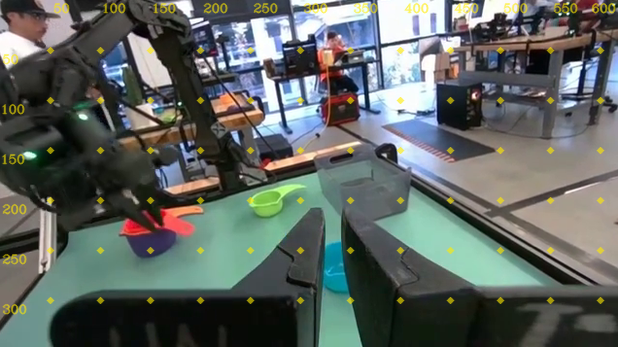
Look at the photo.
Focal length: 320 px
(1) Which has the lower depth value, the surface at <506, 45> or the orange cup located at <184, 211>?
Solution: orange cup located at <184, 211>
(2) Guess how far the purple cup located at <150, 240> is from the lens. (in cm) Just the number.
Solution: 54
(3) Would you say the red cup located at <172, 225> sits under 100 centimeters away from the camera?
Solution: yes
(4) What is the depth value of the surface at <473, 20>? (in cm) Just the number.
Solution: 352
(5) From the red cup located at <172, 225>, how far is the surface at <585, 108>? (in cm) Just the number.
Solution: 357
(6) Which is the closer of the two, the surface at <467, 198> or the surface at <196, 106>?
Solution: surface at <196, 106>
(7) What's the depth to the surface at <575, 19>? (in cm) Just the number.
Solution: 244
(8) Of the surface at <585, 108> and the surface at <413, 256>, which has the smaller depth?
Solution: surface at <413, 256>
